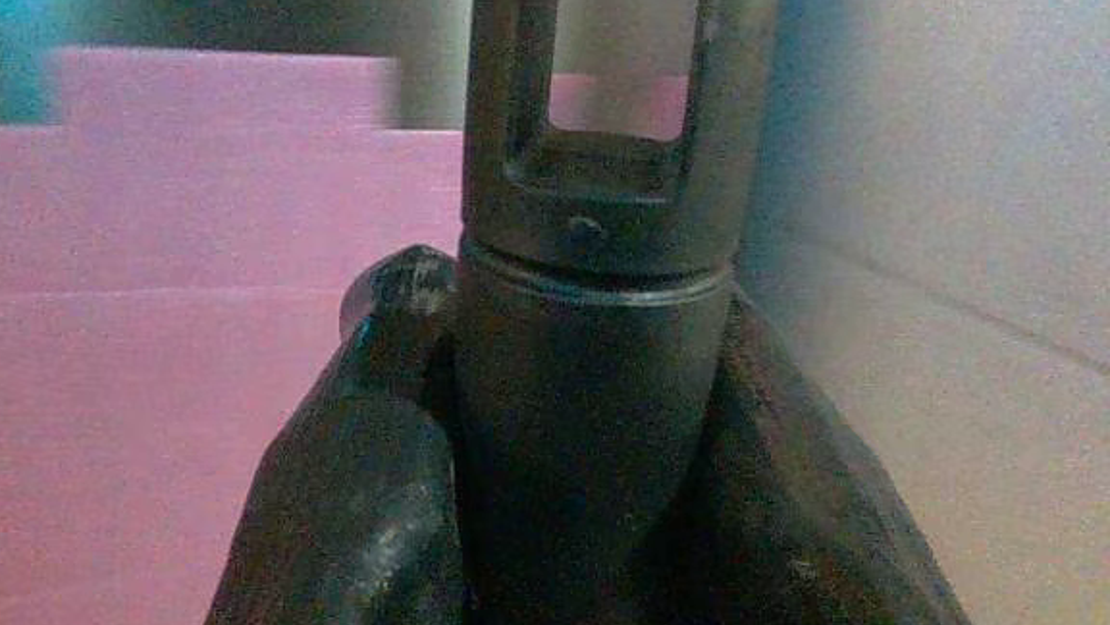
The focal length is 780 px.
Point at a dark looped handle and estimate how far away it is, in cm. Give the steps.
Pixel: (555, 197)
Edge pixels: (470, 52), (764, 76)
Apparent span = sqrt((764 - 470)^2 + (76 - 52)^2) = 295 px
Physical span ≈ 2.3 cm
Depth = focal length * physical span / apparent span = 780 * 2.3 / 295 = 6.1 cm
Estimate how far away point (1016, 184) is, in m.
0.395
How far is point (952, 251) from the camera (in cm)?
43.2
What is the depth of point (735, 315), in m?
0.072
